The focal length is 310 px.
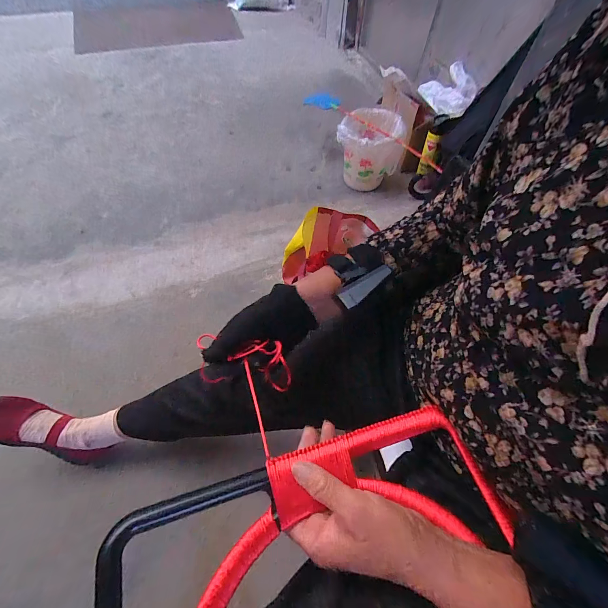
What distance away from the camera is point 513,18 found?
94.8 centimetres

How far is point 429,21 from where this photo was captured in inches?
65.29

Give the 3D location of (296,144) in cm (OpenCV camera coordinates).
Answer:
(-3.2, -73.1, 139.9)

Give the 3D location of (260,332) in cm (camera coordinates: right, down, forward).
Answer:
(-5.2, 3.5, 37.1)

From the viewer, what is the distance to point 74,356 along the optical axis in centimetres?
84.5

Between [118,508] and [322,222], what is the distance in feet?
2.67

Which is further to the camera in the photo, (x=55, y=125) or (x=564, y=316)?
(x=55, y=125)

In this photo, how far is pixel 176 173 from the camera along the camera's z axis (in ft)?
4.31

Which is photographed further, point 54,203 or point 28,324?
point 54,203

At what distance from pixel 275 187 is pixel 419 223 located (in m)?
1.05

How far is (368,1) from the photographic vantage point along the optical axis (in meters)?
1.52

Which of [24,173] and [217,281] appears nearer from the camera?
[217,281]

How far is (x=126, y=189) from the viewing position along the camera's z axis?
4.129 feet

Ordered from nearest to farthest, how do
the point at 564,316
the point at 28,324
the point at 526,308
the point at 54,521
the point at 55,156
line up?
the point at 564,316
the point at 526,308
the point at 54,521
the point at 28,324
the point at 55,156

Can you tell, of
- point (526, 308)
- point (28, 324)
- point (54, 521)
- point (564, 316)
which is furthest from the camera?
point (28, 324)

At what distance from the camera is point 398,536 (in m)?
0.22

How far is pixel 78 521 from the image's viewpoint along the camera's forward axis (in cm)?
65.7

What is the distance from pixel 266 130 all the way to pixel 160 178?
0.58 metres

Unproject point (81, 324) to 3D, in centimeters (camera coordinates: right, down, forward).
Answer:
(-66.3, 6.0, 91.2)

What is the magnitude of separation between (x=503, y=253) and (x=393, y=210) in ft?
3.57

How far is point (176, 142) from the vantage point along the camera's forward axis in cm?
141.1

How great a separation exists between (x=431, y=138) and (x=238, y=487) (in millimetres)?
1210

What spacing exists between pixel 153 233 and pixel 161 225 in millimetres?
65
